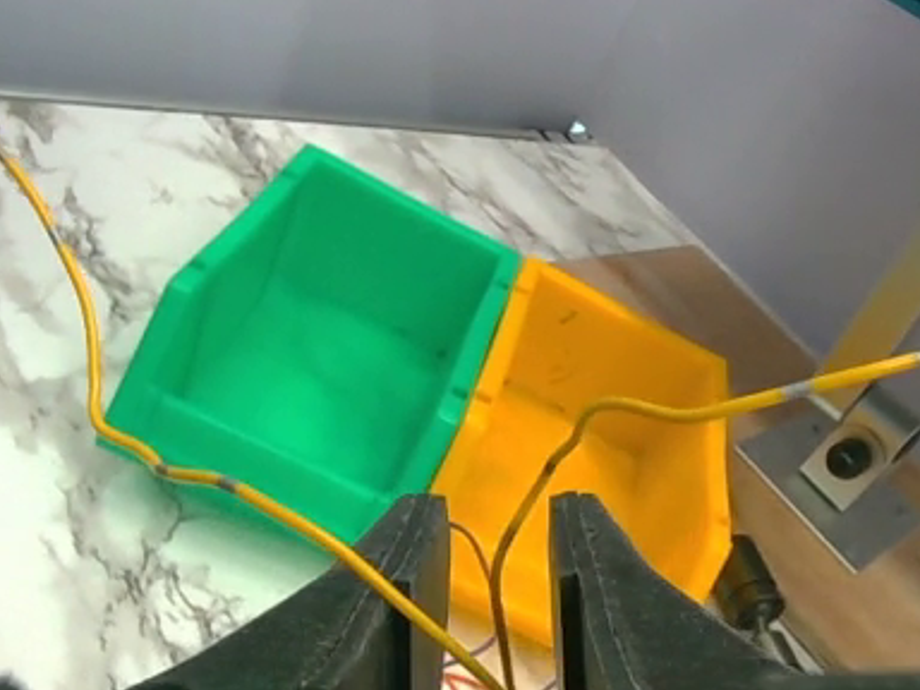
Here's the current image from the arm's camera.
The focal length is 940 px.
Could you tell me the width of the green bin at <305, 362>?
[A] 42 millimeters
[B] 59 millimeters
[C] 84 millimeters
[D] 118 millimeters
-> D
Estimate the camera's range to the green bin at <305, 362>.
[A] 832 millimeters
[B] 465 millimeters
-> B
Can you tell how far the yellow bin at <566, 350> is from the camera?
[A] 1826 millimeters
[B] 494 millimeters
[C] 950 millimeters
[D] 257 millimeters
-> B
